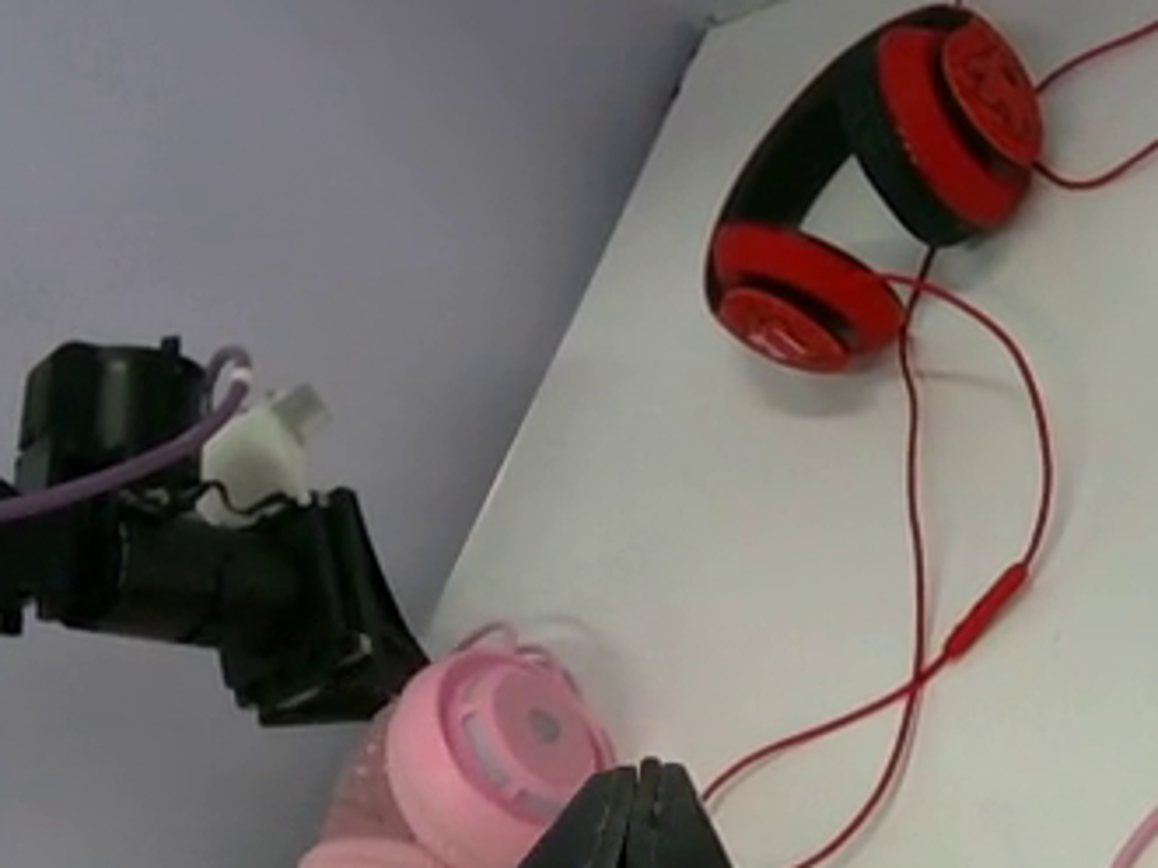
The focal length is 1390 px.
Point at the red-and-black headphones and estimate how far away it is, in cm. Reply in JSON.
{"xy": [935, 99], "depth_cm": 52.3}
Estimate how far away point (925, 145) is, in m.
0.523
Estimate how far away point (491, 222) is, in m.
0.879
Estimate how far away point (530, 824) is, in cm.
54.9
